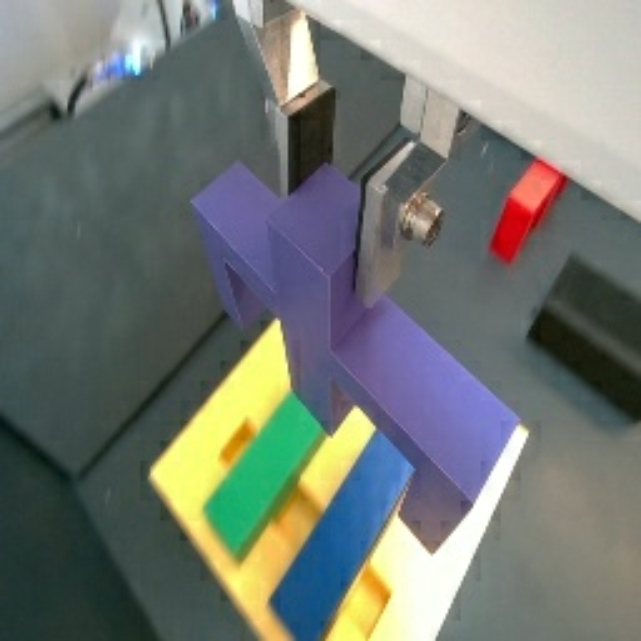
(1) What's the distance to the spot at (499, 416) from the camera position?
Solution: About 0.142m.
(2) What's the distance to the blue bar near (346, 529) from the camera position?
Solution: About 0.279m.
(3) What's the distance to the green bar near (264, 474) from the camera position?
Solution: About 0.297m.
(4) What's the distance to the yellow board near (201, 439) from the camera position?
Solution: About 0.338m.
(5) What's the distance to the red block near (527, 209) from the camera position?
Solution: About 0.428m.
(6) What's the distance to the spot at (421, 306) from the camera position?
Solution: About 0.456m.
